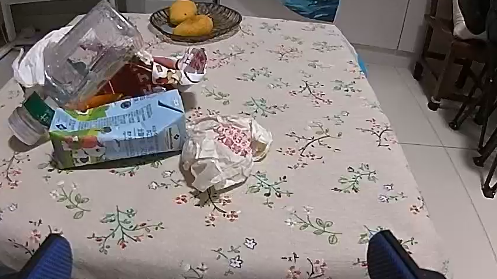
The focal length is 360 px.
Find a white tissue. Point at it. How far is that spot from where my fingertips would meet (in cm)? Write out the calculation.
Where the fingertips would meet: at (221, 236), depth: about 12.9 cm
White tissue: at (220, 154), depth: about 29.1 cm
Forward = object depth - fingertip depth = 29.1 - 12.9 = 16.2 cm
Right of the fingertips: about 0.0 cm
Down from the fingertips: about -2.2 cm
Distance = sqrt(forward^2 + right^2 + down^2) = sqrt(16.2^2 + 0.0^2 + (-2.2)^2) = 16.3 cm
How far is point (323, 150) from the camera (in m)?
0.341
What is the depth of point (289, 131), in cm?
36.7
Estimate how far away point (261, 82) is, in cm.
44.9
